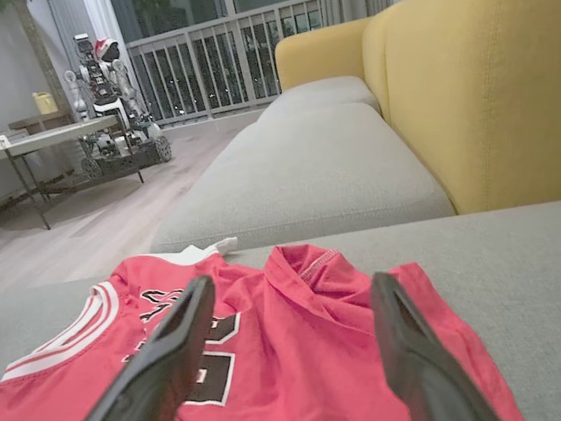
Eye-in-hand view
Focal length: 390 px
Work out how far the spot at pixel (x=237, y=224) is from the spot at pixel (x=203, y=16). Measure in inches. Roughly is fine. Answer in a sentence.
The 3D distance between the spot at pixel (x=237, y=224) and the spot at pixel (x=203, y=16) comes to 152 in.
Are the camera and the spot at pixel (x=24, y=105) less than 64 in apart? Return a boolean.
False
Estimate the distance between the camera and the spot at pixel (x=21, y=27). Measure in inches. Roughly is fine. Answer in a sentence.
The distance from the camera to the spot at pixel (x=21, y=27) is 131 in.
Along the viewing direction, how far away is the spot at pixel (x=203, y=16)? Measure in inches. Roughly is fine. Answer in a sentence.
The range from the camera to the spot at pixel (x=203, y=16) is 157 in.
